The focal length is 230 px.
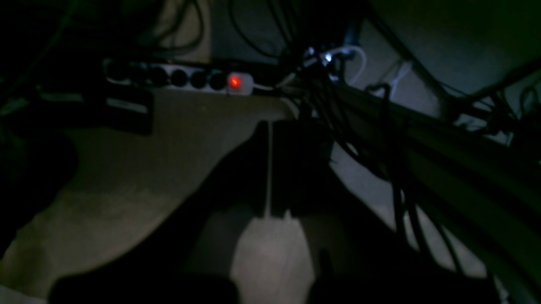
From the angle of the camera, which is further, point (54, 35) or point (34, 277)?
point (34, 277)

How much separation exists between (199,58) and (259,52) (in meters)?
0.088

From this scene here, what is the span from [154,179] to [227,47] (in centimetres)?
23.7

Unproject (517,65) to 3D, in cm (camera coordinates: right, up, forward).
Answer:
(39.1, 14.4, 36.3)

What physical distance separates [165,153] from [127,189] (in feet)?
0.308

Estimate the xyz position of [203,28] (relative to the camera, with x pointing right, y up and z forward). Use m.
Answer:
(-0.101, 0.177, 0.321)

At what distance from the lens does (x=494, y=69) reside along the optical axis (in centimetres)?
36.5

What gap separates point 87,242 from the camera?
1.315ft

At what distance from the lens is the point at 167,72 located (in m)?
0.313

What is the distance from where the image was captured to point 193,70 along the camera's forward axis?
0.316 m

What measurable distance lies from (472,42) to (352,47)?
7.51 inches

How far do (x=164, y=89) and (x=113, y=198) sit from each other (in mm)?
205

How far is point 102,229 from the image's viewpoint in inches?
15.54

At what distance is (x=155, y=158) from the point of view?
14.09 inches

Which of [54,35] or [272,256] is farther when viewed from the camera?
[272,256]

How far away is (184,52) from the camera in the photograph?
1.082 ft

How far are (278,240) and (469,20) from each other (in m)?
0.455

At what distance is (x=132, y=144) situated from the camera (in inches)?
13.68

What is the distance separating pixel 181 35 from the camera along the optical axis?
1.054ft

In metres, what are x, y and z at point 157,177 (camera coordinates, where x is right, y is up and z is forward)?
(-0.190, -0.038, 0.370)
